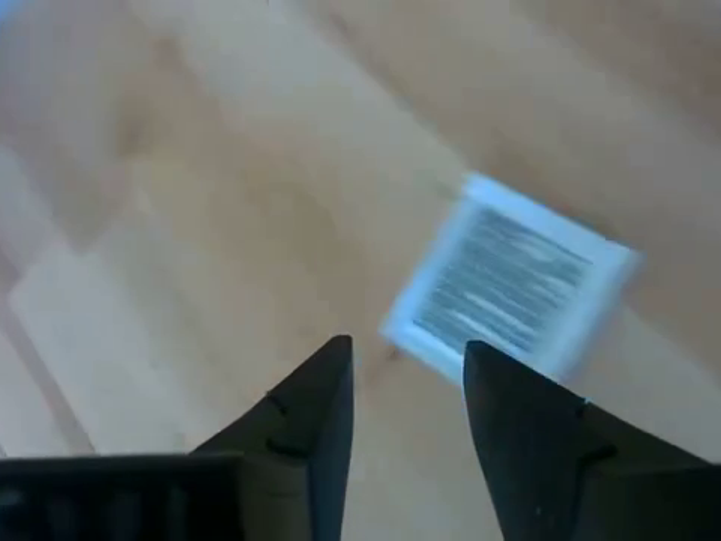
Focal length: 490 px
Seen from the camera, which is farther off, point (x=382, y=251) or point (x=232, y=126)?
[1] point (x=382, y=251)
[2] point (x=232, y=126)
[2] point (x=232, y=126)
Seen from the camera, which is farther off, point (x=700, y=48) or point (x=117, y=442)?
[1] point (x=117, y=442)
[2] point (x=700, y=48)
[1] point (x=117, y=442)
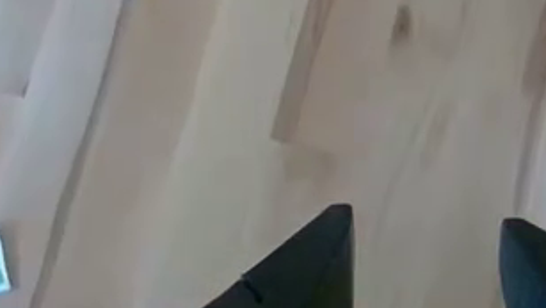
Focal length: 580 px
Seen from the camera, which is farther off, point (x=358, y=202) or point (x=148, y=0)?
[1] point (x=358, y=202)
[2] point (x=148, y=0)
[2] point (x=148, y=0)
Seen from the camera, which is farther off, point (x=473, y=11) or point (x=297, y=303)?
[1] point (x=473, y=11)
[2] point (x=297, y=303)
[1] point (x=473, y=11)
